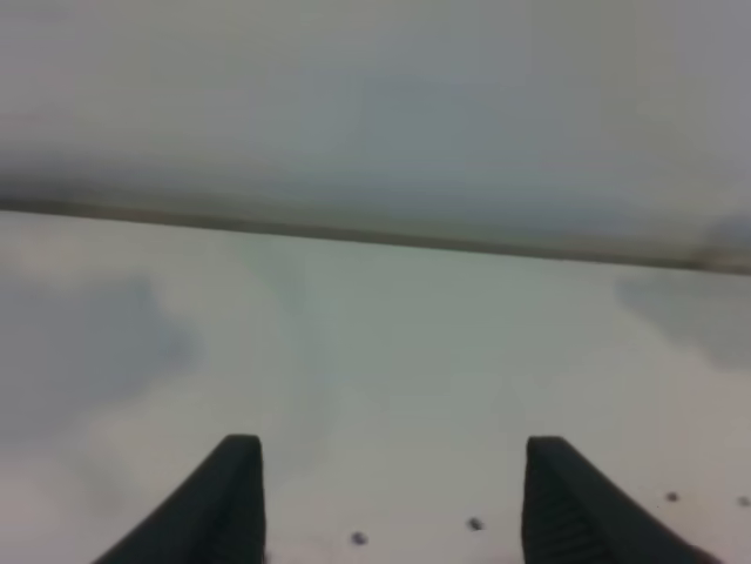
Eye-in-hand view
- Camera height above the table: 331 mm
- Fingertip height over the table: 225 mm
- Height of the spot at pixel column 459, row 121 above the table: 69 mm
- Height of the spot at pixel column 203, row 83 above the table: 60 mm
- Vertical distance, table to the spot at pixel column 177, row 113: 33 mm
